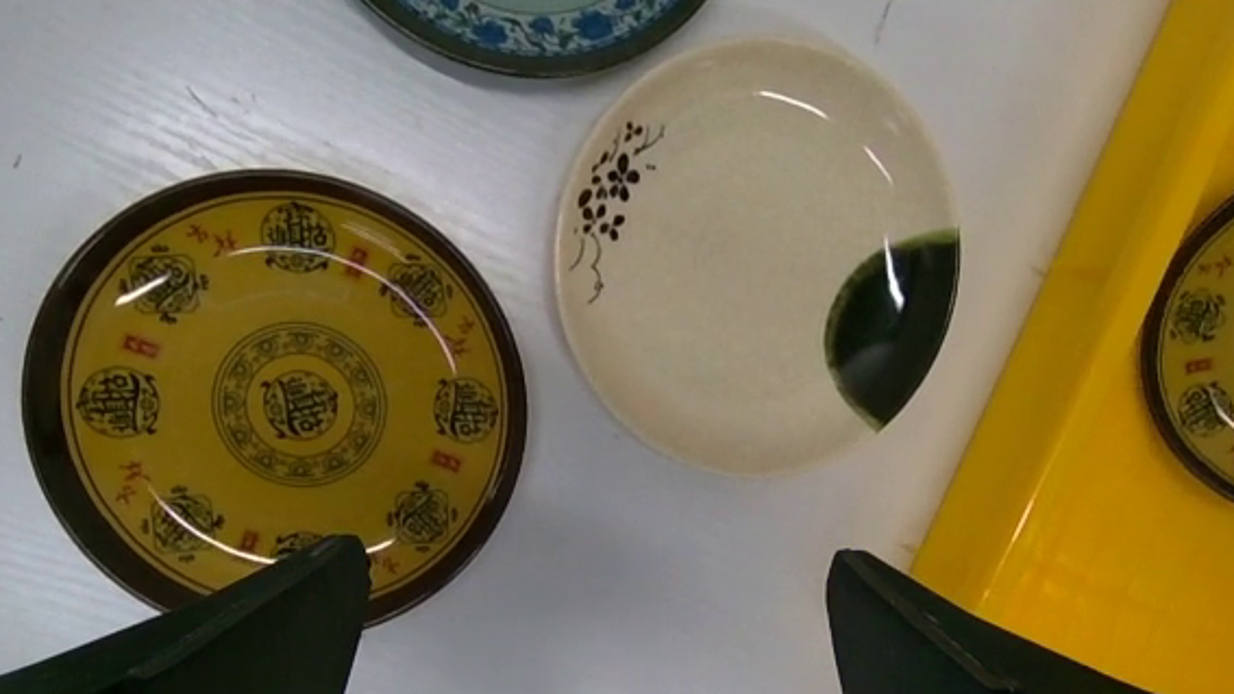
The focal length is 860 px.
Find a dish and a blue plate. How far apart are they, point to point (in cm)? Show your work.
Dish: at (270, 368), depth ≈ 27.8 cm
Blue plate: at (523, 5), depth ≈ 27.4 cm
Offset in the image plane ≈ 14.3 cm
Depth offset = 27.8 - 27.4 = 0.4 cm
Straight-line distance = √(offset in the image plane² + depth offset²) = √(14.3² + 0.4²) = 14.3 cm
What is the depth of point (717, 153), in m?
0.302
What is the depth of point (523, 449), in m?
0.289
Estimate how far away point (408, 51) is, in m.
0.273
